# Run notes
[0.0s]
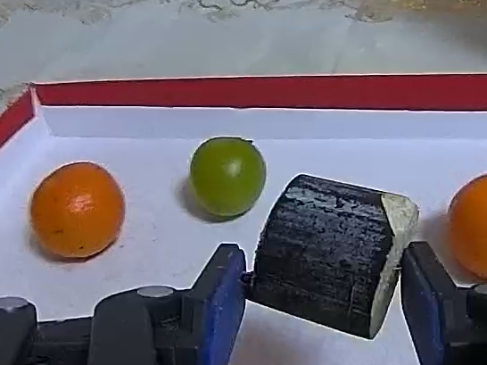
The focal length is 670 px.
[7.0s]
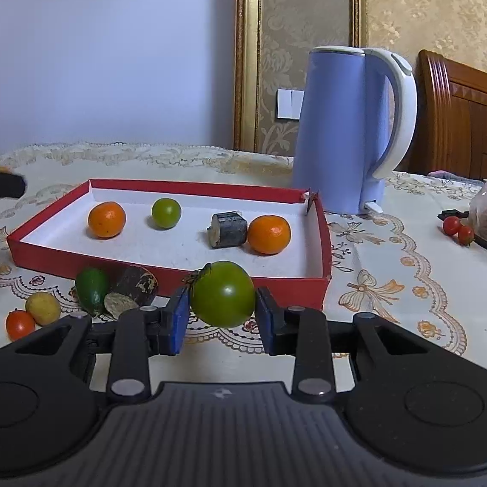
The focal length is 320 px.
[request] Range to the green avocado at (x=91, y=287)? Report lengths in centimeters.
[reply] Approx. 23.5 cm.
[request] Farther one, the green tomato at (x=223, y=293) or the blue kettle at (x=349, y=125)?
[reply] The blue kettle.
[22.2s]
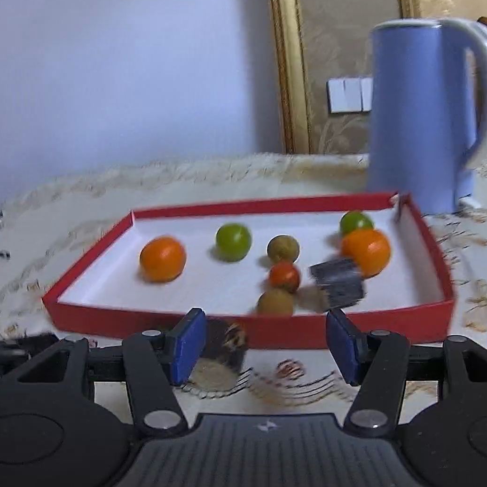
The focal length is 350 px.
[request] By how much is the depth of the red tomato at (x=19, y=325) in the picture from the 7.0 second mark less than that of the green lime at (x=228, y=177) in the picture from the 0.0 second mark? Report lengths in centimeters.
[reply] 9.2 cm.
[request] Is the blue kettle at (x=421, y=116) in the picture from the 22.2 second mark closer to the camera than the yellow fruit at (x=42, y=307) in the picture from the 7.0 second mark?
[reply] Nope.
